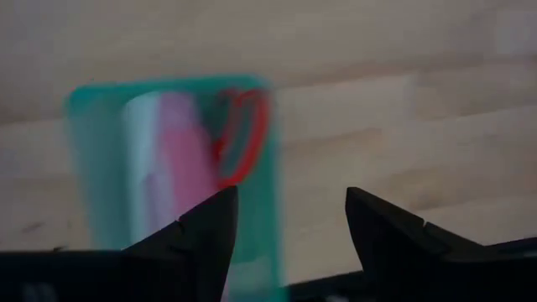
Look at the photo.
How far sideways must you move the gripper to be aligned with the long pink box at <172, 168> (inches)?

It comes to 3.1 inches left.

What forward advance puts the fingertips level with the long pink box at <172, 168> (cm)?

Looks like 7.9 centimetres.

